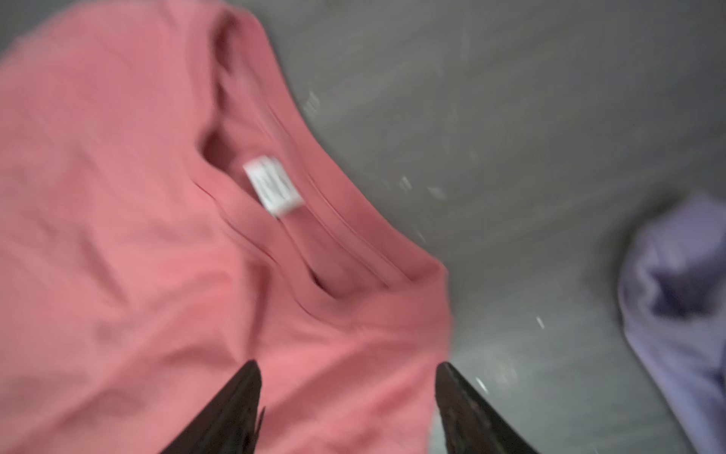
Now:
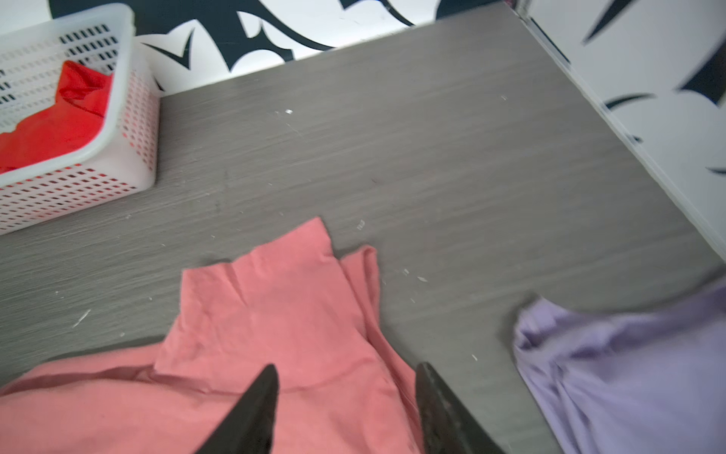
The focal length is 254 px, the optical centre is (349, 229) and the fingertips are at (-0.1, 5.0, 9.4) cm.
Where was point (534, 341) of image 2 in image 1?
[678, 294]
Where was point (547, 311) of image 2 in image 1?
[708, 223]
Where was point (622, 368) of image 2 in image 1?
out of view
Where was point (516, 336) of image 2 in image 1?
[639, 283]
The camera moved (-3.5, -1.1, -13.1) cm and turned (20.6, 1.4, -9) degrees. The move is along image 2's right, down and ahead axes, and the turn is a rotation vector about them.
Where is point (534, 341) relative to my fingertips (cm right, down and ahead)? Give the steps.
In image 1: (678, 294)
Lens distortion: small
Corrected for the turn = (678, 294) rotated by (-20.6, -1.4, 9) degrees = (708, 467)
Parallax in x = 708 - 534 = 174 px
Pixels from centre = 708 - 349 = 359 px
Depth = (focal length * move right - pixels from centre * move ahead) / parallax = (254 * (-3.5) - 359 * (-13.1)) / 174 = (-889 - (-4702.9)) / 174 = 3813.9 / 174 = 21.9 cm
Right of the camera ≈ 16.1 cm
Down from the camera ≈ 9.0 cm
From the fingertips = (right, down, depth) - fingertips = (16.1, 9.0, 21.9) - (-0.1, 5.0, 9.4) = (16.2, 4.0, 12.5) cm
Between the fingers? no
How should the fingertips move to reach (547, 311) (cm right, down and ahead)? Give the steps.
In image 1: (708, 223)
Lens distortion: small
Corrected for the turn = (708, 223) rotated by (-20.6, -1.4, 9) degrees = (714, 378)
Parallax in x = 714 - 547 = 167 px
Pixels from centre = 714 - 349 = 365 px
Depth = (focal length * move right - pixels from centre * move ahead) / parallax = (254 * (-3.5) - 365 * (-13.1)) / 167 = (-889 - (-4781.5)) / 167 = 3892.5 / 167 = 23.3 cm
Right of the camera ≈ 18.3 cm
Down from the camera ≈ 7.1 cm
From the fingertips = (right, down, depth) - fingertips = (18.3, 7.1, 23.3) - (-0.1, 5.0, 9.4) = (18.4, 2.1, 13.9) cm
Between the fingers? no
